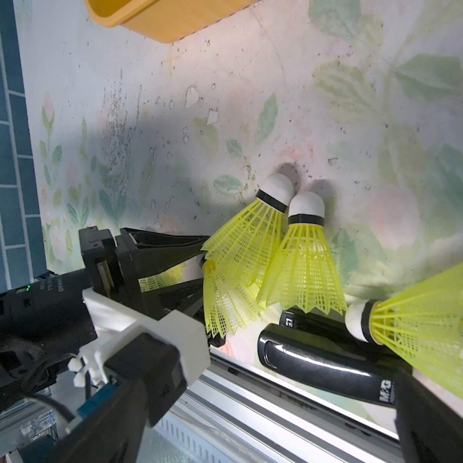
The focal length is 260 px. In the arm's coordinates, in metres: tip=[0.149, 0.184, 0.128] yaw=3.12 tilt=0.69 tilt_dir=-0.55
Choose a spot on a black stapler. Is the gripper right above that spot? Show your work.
Black stapler: at (320, 360)
Going straight down, the gripper lands at: (350, 301)
Error right in the picture ~ -0.013 m
Error up in the picture ~ -0.036 m
Picture right, in the arm's axes = (cos(yaw), sin(yaw)) = (cos(3.12), sin(3.12)) = (-1.000, 0.022)
Picture up, in the arm's axes = (-sin(yaw), cos(yaw)) = (-0.022, -1.000)
Move = error right * picture right + error up * picture up = -0.013 * (-1.000, 0.022) + (-0.036) * (-0.022, -1.000) = (0.014, 0.036) m
Goal = tip + move = (0.149, 0.184) + (0.014, 0.036) = (0.163, 0.220) m
Distance to move = sqrt(0.014**2 + 0.036**2) = 0.039 m
Lined up (within 0.02 m)? 0.039 >= 0.02, so no
